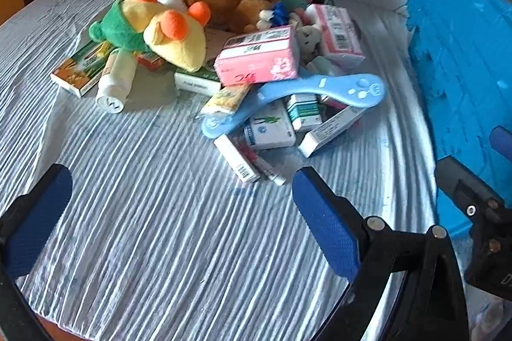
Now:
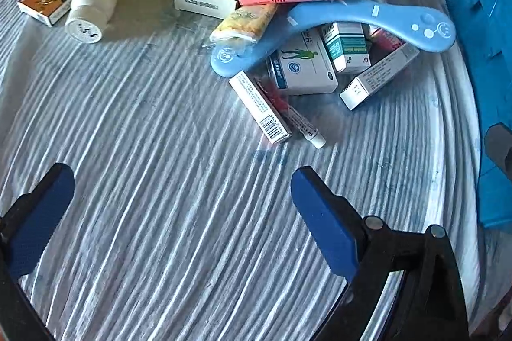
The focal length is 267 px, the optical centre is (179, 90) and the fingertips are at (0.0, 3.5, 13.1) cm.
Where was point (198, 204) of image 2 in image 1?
[194, 224]
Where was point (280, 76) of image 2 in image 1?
[251, 136]
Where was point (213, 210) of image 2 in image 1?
[204, 229]
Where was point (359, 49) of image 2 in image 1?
[312, 112]
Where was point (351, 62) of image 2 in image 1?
[305, 122]
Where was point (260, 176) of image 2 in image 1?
[237, 205]
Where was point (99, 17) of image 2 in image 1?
[122, 94]
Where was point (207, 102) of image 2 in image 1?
[200, 156]
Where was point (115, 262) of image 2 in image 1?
[135, 266]
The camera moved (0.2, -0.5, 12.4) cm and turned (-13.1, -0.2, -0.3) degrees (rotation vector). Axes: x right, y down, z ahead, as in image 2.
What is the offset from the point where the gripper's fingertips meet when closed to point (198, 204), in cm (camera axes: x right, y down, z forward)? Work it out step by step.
Match in image 1: (194, 224)
Lens distortion: too large to triangulate
Depth by eye: about 23.7 cm
Right of the camera: about 1.8 cm
Down from the camera: about 10.9 cm
From the fingertips = (right, down, depth) - fingertips = (1.8, 10.9, 23.7) - (0.0, 3.5, 13.1) = (1.8, 7.4, 10.6) cm
Between the fingers? no
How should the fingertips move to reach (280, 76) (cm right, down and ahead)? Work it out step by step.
Match in image 1: (251, 136)
Lens distortion: too large to triangulate
Depth by eye: about 26.7 cm
Right of the camera: about 10.7 cm
Down from the camera: about -1.5 cm
From the fingertips = (right, down, depth) - fingertips = (10.7, -1.5, 26.7) - (0.0, 3.5, 13.1) = (10.7, -5.0, 13.6) cm
Between the fingers? no
